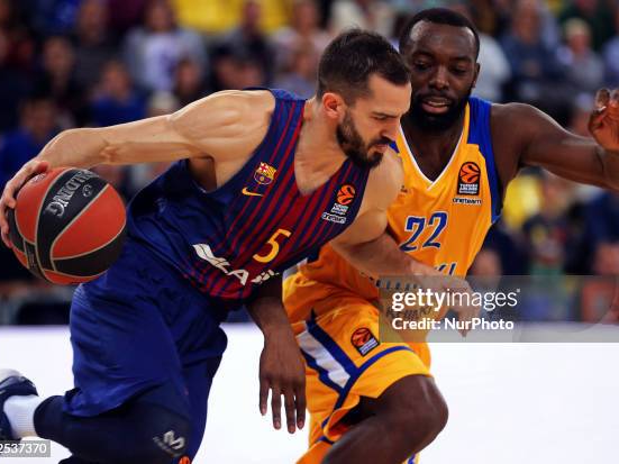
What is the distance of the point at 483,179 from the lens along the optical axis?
9560 millimetres

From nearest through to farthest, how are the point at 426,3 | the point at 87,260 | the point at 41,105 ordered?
1. the point at 87,260
2. the point at 41,105
3. the point at 426,3

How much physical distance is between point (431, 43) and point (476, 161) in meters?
0.62

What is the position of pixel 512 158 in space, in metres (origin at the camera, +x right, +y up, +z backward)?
(0.84, 0.30, -9.61)

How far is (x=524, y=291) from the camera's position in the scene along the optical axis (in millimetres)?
11684

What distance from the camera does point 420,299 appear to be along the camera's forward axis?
9131 mm

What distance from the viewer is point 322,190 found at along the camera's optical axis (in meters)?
8.73

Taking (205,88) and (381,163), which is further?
(205,88)

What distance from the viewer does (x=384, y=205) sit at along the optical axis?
8991mm

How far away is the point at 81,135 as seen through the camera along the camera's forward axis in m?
8.29

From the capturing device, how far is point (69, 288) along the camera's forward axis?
15.8m

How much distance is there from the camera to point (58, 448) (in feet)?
33.4

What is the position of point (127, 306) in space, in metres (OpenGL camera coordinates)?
(-0.67, -0.27, -8.49)

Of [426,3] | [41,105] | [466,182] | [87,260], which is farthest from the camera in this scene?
[426,3]

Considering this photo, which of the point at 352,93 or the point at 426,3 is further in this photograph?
the point at 426,3

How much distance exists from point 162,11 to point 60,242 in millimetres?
11687

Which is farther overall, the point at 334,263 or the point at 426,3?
the point at 426,3

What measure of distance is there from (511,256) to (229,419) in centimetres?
656

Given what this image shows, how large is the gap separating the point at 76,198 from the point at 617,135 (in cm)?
218

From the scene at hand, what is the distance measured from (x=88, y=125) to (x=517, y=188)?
395 cm

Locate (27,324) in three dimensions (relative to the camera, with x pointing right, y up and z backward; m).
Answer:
(-1.88, -0.61, -15.43)

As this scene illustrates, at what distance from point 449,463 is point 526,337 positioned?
58.2 inches

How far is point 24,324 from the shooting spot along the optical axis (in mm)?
15451
